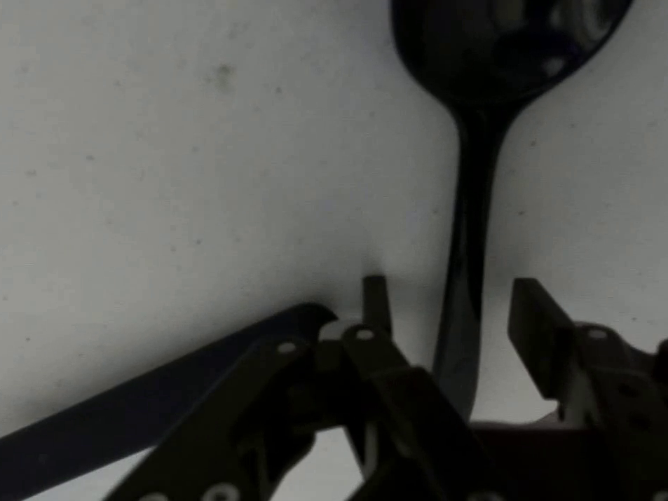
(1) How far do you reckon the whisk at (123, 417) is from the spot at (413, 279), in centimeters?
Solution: 9.9
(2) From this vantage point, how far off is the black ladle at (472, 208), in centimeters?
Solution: 14.9
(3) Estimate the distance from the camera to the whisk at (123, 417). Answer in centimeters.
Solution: 15.9
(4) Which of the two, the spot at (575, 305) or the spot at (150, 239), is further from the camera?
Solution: spot at (575, 305)
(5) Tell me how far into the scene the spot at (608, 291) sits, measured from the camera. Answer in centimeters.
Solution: 17.9
